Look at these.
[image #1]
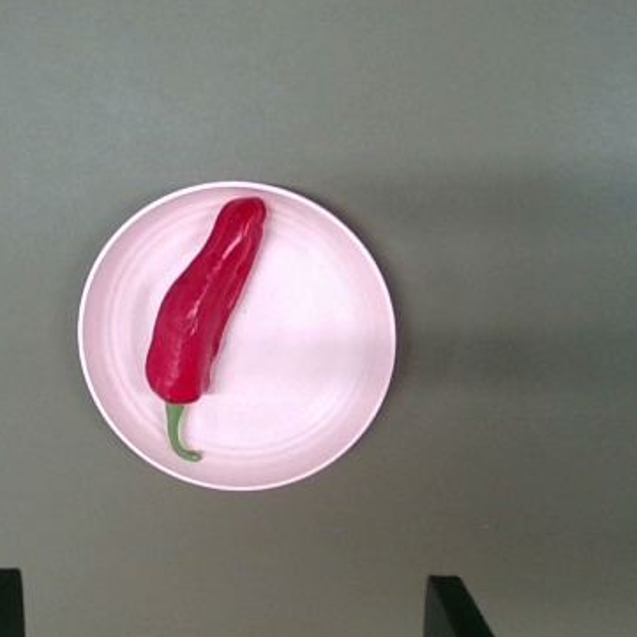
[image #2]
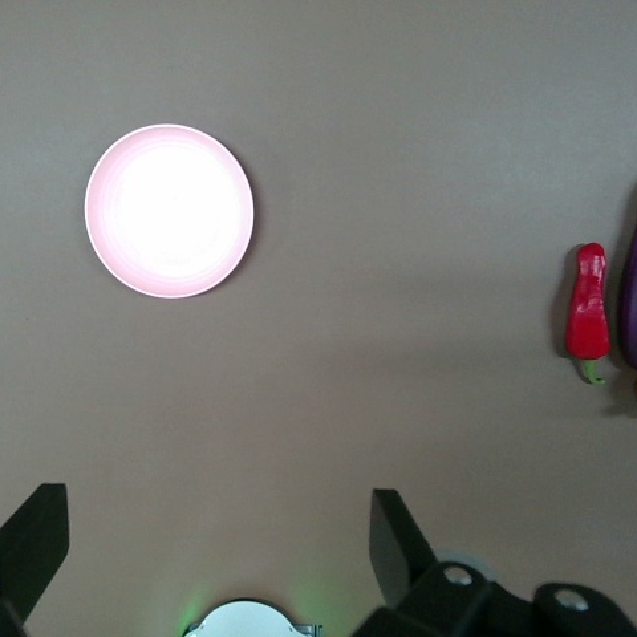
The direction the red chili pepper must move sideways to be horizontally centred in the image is left.
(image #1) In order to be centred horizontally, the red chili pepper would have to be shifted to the right.
